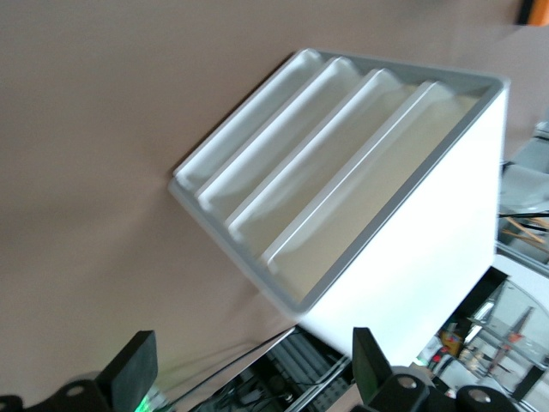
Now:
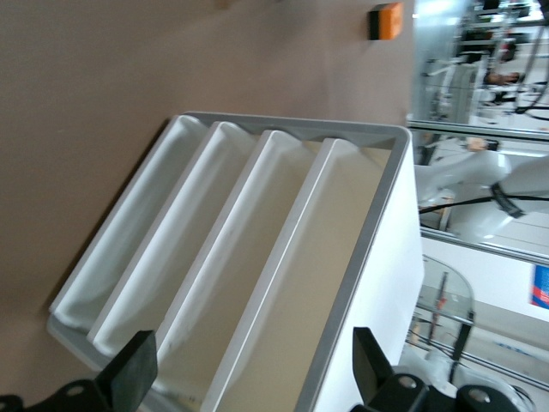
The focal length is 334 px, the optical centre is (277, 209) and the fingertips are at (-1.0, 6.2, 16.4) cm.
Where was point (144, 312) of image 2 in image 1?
[237, 195]
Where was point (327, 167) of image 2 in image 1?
[418, 107]
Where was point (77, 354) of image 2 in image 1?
[186, 208]
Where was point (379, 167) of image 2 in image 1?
[464, 112]
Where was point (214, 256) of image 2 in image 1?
[301, 161]
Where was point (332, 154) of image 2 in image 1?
[427, 95]
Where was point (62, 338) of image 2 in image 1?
[177, 193]
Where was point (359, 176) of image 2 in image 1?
[445, 121]
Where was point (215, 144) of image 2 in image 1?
[326, 77]
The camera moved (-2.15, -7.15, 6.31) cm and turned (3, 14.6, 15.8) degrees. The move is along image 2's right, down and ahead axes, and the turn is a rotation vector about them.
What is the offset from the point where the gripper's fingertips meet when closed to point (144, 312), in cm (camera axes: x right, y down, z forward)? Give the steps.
Same point in image 1: (237, 195)
Lens distortion: small
With the camera's turn undone = (237, 195) rotated by (-3, -14.6, -15.8) degrees = (147, 236)
Parallax in y = 236 - 312 = -76 px
Pixels from centre = 236 - 209 = 27 px
Depth = (focal length * move down - pixels from centre * move ahead) / parallax = (334 * (-7.15) - 27 * 6.31) / (-76) = (-2388.1 - 170.37) / (-76) = -2558.47 / (-76) = 33.7 cm
Right of the camera = (x - centre x) * depth / focal length = (144 - 277) * 33.7 / 334 = -13.4 cm
Down from the camera = (y - centre y) * depth / focal length = (312 - 209) * 33.7 / 334 = 10.4 cm
Offset = (right, down, depth) - fingertips = (-13.4, 10.4, 33.7) - (-1.0, 6.2, 16.4) = (-12.4, 4.2, 17.3) cm
If I closed now, would that point be between the fingertips? no
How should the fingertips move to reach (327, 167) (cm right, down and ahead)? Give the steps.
Same point in image 1: (418, 107)
Lens distortion: small
With the camera's turn undone = (418, 107) rotated by (-3, -14.6, -15.8) degrees = (298, 110)
Parallax in y = 110 - 167 = -57 px
Pixels from centre = 110 - 209 = -99 px
Depth = (focal length * move down - pixels from centre * move ahead) / parallax = (334 * (-7.15) - (-99) * 6.31) / (-57) = (-2388.1 - (-624.69)) / (-57) = -1763.41 / (-57) = 30.9 cm
Right of the camera = (x - centre x) * depth / focal length = (327 - 277) * 30.9 / 334 = 4.6 cm
Down from the camera = (y - centre y) * depth / focal length = (167 - 209) * 30.9 / 334 = -3.9 cm
Offset = (right, down, depth) - fingertips = (4.6, -3.9, 30.9) - (-1.0, 6.2, 16.4) = (5.6, -10.1, 14.5) cm
If I closed now, would that point be between the fingertips? no
